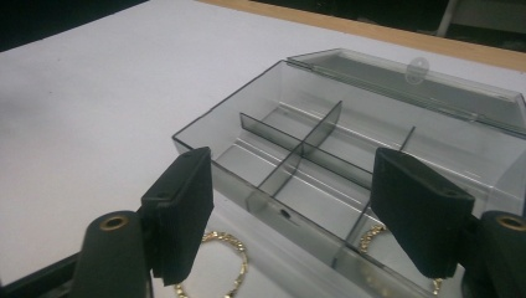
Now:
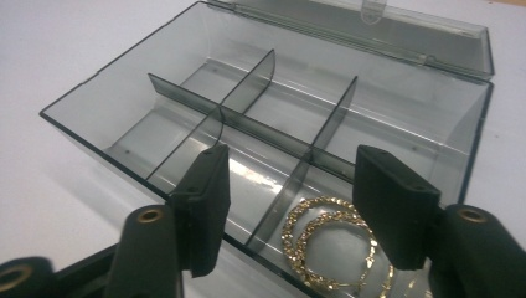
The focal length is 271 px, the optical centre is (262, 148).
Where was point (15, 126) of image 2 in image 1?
[123, 146]
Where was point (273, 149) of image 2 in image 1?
[343, 181]
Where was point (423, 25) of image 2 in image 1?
[463, 88]
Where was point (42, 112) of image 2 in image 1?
[174, 136]
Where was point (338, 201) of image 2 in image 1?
hidden
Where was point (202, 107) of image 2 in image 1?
[284, 142]
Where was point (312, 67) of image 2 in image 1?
[373, 117]
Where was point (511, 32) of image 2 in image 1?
out of view
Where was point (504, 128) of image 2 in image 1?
out of view
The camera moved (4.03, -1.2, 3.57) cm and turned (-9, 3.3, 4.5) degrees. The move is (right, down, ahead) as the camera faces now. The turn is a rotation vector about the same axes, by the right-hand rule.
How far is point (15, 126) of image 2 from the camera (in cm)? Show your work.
Same point in image 1: (123, 146)
Lens distortion: small
Corrected for the turn = (123, 146) rotated by (9, -3.3, -4.5) degrees = (100, 114)
Shift in x = 100 − 15 = 85 px
Pixels from centre = 100 − 262 = -162 px
Depth = (focal length × move right − pixels from centre × move ahead) / shift = (271 × 4.03 − (-162) × 3.57) / 85 = (1092.13 − (-578.34)) / 85 = 1670.47 / 85 = 19.7 cm
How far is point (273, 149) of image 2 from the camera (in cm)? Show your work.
Same point in image 1: (343, 181)
Lens distortion: small
Corrected for the turn = (343, 181) rotated by (9, -3.3, -4.5) degrees = (327, 132)
Shift in x = 327 − 273 = 54 px
Pixels from centre = 327 − 262 = 65 px
Depth = (focal length × move right − pixels from centre × move ahead) / shift = (271 × 4.03 − 65 × 3.57) / 54 = (1092.13 − 232.05) / 54 = 860.08 / 54 = 15.9 cm
